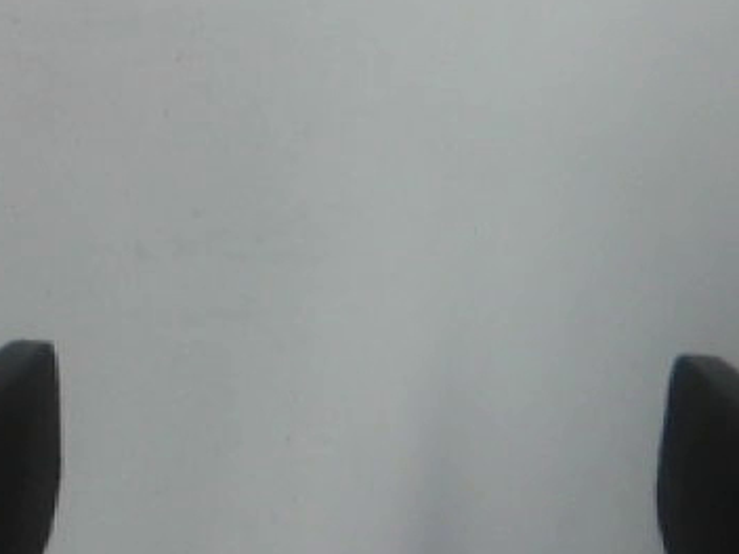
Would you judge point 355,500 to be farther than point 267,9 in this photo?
No

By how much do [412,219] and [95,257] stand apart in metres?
0.104

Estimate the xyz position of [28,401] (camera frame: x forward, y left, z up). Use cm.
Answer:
(10.7, 3.4, -1.2)

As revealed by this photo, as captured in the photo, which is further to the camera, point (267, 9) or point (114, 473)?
point (267, 9)

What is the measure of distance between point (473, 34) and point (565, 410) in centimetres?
13.6

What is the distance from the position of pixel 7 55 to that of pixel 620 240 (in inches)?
8.65

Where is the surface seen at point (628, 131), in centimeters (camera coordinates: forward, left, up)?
(36.9, -9.2, 5.2)

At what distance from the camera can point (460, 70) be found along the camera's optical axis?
370 millimetres

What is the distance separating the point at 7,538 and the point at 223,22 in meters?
0.288

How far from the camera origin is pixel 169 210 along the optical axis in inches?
13.68

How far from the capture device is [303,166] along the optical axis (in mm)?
355

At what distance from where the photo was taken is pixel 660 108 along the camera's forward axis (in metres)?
0.372

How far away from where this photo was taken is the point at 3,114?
353 mm

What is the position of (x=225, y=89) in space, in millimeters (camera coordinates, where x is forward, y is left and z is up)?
(361, 50, 65)

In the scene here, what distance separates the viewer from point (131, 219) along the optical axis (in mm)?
346

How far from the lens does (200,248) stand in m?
0.345

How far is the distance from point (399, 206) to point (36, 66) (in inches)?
5.30

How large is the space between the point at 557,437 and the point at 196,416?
11.2cm

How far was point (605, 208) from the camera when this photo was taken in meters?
0.360

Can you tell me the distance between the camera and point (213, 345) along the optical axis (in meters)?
0.336
